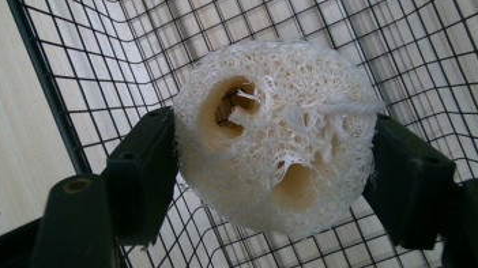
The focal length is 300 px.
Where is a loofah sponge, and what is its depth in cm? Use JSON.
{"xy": [277, 104], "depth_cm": 8.2}
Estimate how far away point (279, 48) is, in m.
0.084
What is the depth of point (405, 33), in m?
0.157
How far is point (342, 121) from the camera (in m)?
0.083
